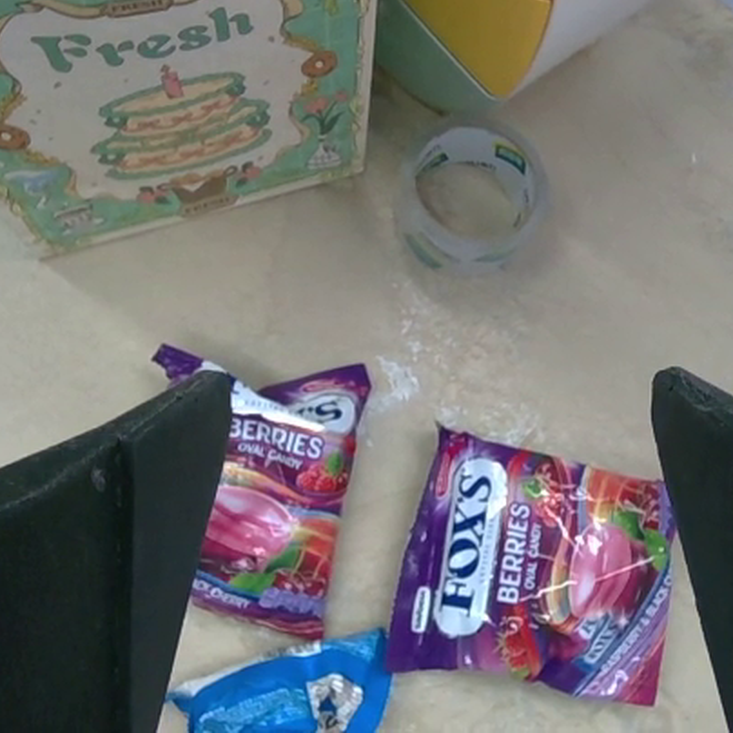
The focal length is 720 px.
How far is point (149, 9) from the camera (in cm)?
28.0
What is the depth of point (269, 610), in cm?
37.2
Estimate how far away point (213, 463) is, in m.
0.140
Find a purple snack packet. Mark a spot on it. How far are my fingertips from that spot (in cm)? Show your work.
Where the fingertips would meet: pixel (440, 383), depth ≈ 15.0 cm
Purple snack packet: pixel (536, 568), depth ≈ 38.4 cm
Ahead = object depth - fingertip depth = 38.4 - 15.0 = 23.4 cm
Right of the fingertips ≈ 5.0 cm
Down from the fingertips ≈ 12.5 cm
Distance = √(ahead² + right² + down²) = √(23.4² + 5.0² + 12.5²) = 27.0 cm
